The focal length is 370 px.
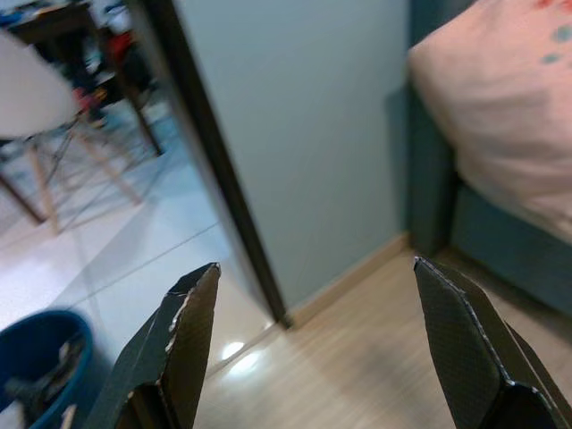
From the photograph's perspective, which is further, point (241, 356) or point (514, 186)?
point (241, 356)

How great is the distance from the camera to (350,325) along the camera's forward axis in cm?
92.6

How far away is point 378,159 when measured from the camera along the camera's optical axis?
2.726 feet

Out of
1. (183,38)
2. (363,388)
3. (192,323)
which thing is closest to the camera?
(192,323)

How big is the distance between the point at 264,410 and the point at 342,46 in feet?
2.494

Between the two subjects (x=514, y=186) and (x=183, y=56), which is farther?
(x=514, y=186)

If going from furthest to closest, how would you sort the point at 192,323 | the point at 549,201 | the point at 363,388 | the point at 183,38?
the point at 363,388
the point at 549,201
the point at 183,38
the point at 192,323

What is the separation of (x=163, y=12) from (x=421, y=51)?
412 mm

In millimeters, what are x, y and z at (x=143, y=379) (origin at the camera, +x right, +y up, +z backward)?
(-27, -30, -67)

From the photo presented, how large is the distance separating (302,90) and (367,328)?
0.595 metres

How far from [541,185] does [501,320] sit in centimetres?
59.7

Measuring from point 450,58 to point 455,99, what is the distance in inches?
2.60

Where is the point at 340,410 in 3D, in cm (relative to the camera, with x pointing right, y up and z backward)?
(10.8, -42.2, -79.1)

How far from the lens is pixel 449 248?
3.395 ft

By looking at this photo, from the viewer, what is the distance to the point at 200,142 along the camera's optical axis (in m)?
0.625

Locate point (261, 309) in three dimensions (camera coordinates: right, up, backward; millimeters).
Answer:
(-79, -261, -1007)

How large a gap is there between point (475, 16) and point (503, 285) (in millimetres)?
655

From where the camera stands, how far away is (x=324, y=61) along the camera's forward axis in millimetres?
622

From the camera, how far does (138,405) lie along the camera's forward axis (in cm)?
6.6

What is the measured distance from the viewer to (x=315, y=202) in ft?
2.600

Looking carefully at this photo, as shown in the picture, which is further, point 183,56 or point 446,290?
point 183,56

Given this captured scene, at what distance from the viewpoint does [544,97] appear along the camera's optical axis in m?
0.513

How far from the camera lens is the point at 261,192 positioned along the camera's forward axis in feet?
2.306
